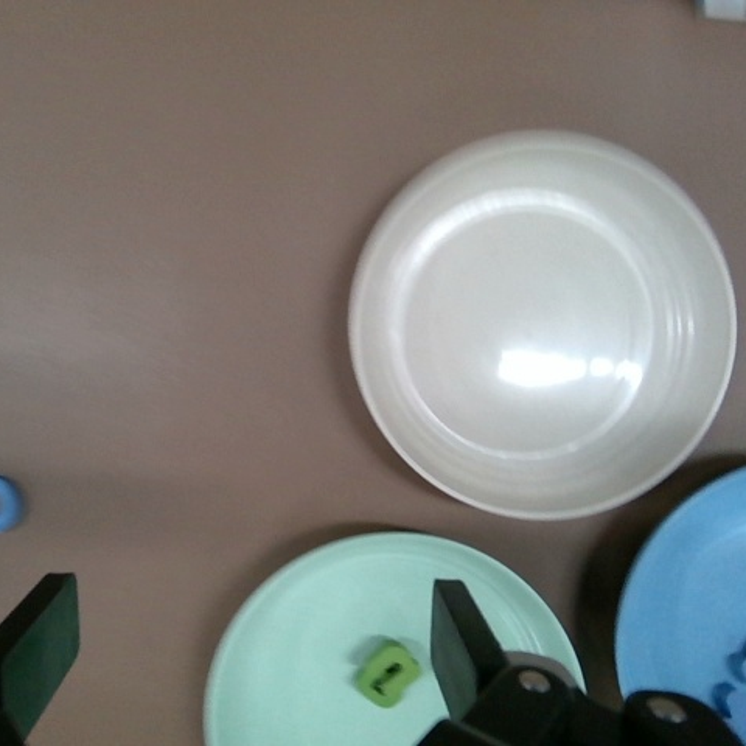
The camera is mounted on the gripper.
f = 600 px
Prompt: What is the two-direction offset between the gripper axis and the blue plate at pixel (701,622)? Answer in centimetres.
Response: Right by 22 centimetres; down by 8 centimetres

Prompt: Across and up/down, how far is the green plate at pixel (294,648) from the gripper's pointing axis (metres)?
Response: Right by 0.01 metres; down by 0.09 metres

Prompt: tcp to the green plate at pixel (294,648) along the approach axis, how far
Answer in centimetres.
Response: 15 centimetres

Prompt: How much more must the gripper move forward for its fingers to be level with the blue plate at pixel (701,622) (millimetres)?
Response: 141 millimetres

